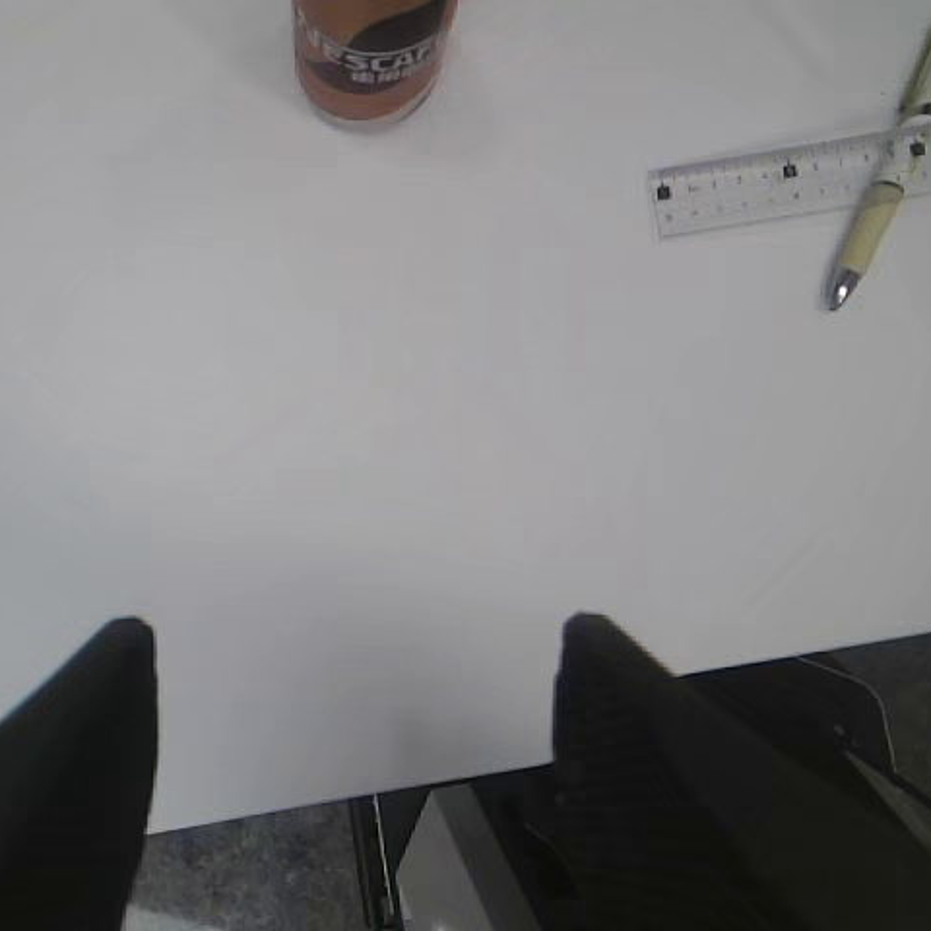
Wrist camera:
- lateral correction for the coffee at (x=375, y=59): right by 0.3 inches
- fingers to the coffee at (x=375, y=59) forward along the gripper's axis: 9.8 inches
